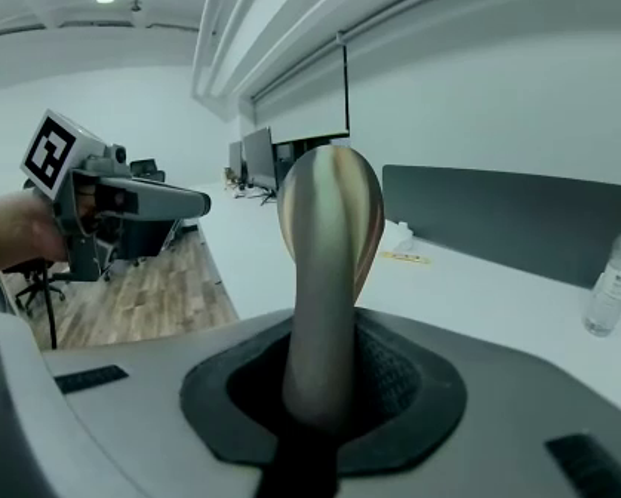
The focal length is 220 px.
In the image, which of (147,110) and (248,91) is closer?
(248,91)

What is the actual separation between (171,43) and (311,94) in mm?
3016

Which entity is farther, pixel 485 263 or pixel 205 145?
pixel 205 145

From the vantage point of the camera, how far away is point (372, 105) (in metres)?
0.980

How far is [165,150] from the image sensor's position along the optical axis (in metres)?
2.764

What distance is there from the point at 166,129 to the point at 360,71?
304.5 cm

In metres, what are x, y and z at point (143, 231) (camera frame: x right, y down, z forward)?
(-0.190, -0.011, 0.226)

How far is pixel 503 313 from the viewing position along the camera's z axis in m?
0.367

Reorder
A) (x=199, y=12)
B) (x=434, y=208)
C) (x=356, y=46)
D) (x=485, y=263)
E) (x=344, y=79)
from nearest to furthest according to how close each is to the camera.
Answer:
1. (x=485, y=263)
2. (x=434, y=208)
3. (x=356, y=46)
4. (x=344, y=79)
5. (x=199, y=12)

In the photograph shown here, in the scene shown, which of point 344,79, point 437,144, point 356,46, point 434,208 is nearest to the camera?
point 434,208

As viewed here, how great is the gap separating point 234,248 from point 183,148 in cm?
300.9

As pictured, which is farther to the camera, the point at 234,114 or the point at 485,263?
the point at 234,114

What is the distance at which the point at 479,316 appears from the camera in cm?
38.2

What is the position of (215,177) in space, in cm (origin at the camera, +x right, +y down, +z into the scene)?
(-151.1, -107.5, 326.5)

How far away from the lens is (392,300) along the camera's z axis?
18.84 inches

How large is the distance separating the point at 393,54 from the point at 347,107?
1.402 feet

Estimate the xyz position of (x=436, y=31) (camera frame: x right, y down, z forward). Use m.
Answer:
(0.511, -0.854, 0.548)

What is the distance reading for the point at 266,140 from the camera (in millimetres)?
1177

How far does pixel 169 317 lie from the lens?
162.3 cm

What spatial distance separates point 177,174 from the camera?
2.962m

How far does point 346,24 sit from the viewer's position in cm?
83.7

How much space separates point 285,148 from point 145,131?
2217 mm

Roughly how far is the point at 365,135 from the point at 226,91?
258.9 centimetres
